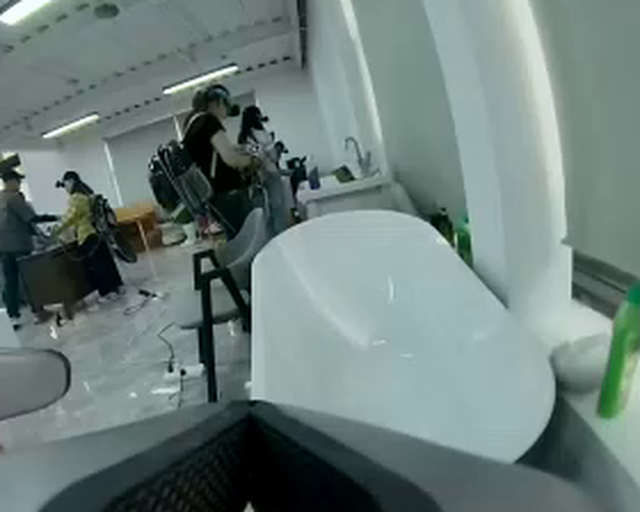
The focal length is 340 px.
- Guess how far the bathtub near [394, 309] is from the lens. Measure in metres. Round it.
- Roughly 1.40m from the viewpoint.
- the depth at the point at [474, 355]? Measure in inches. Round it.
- Roughly 36in from the viewpoint.
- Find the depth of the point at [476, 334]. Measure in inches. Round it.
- Depth: 35in.
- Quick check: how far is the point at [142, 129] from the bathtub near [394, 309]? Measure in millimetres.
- I'd say 3764mm.
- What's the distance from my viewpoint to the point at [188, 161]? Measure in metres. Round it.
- Close to 1.62m.
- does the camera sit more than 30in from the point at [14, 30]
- Yes
